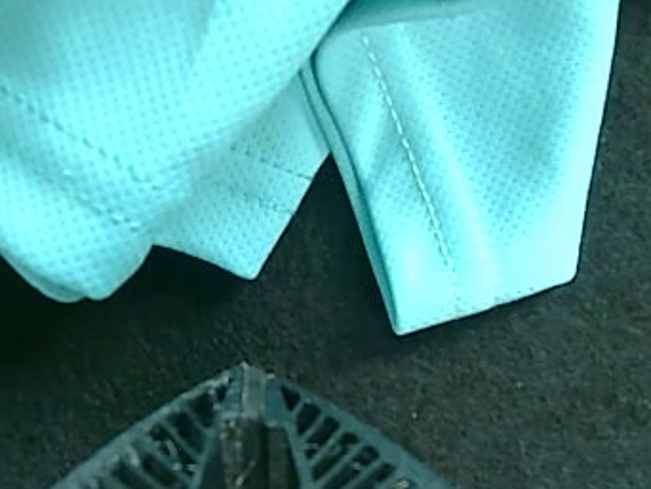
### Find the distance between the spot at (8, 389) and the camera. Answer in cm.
Approximately 15.9 centimetres.

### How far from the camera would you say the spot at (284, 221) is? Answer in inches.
Approximately 6.3 inches.

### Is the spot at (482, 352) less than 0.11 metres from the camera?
No.

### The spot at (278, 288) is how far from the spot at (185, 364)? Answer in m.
Approximately 0.022 metres.

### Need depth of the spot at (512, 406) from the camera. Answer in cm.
Approximately 15.3 centimetres.

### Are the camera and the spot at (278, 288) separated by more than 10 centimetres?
Yes.

